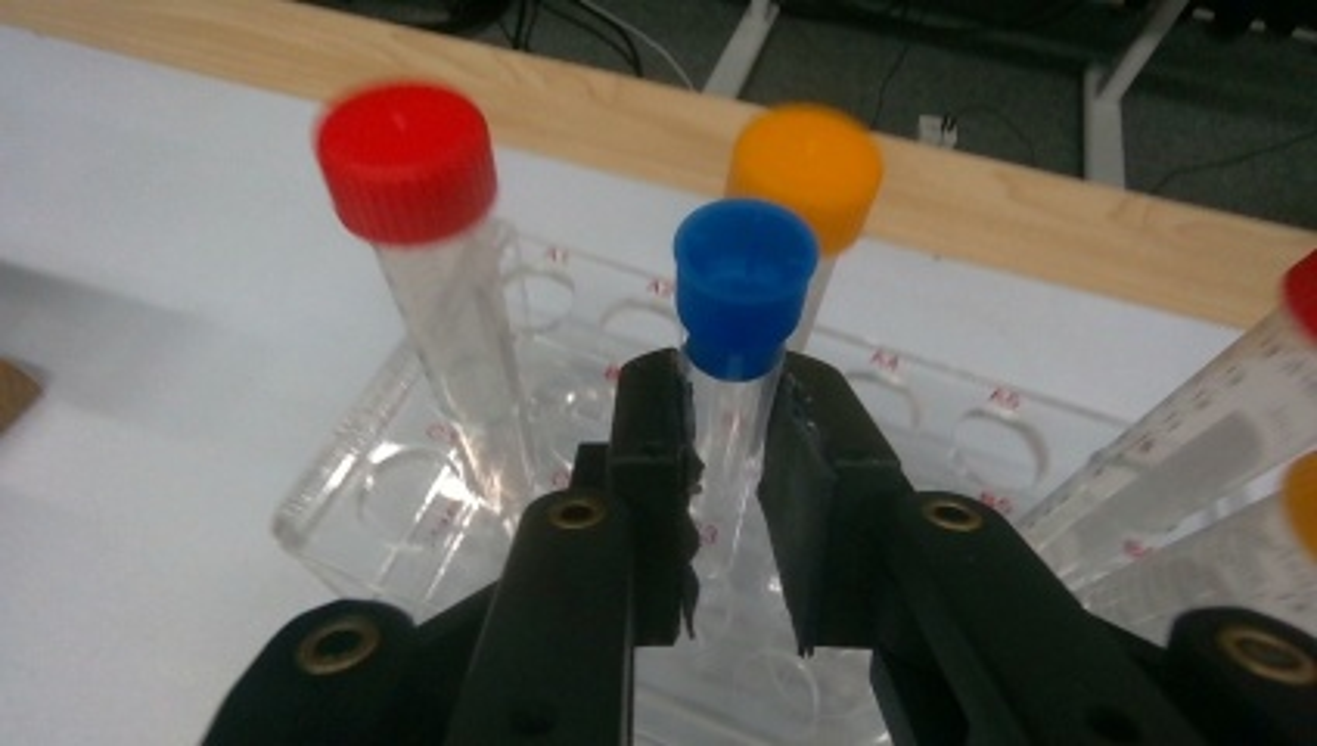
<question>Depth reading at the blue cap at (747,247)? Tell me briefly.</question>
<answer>The blue cap at (747,247) sits about 6.3 cm away.</answer>
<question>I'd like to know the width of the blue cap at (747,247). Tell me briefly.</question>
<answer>About 1.2 cm across.</answer>
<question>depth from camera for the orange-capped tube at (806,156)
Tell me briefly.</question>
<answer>Estimated at 9.1 cm.</answer>
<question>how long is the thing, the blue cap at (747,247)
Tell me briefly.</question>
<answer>I'd say 1.8 cm.</answer>
